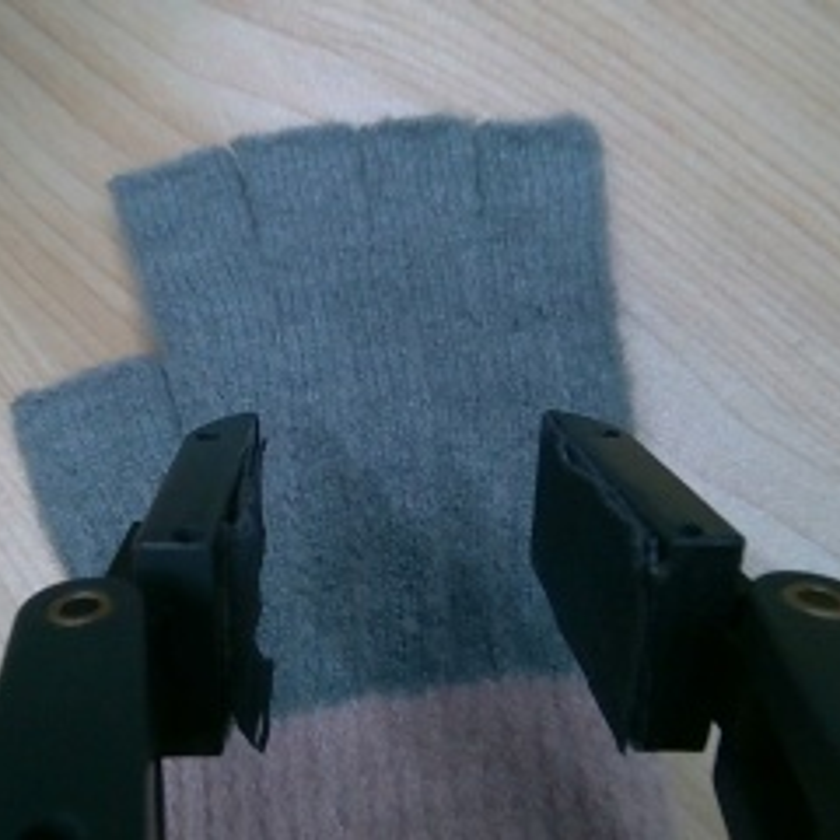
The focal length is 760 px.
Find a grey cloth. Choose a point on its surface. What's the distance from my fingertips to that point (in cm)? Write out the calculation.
Where the fingertips would meet: at (394, 464), depth ≈ 11.2 cm
Grey cloth: at (369, 260), depth ≈ 14.0 cm
Ahead = object depth - fingertip depth = 14.0 - 11.2 = 2.8 cm
Right of the fingertips ≈ -0.2 cm
Down from the fingertips ≈ -3.6 cm
Total distance = √(ahead² + right² + down²) = √(2.8² + (-0.2)² + (-3.6)²) = 4.6 cm
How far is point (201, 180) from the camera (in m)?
0.15
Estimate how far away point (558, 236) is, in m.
0.14
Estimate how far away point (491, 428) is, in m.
0.12
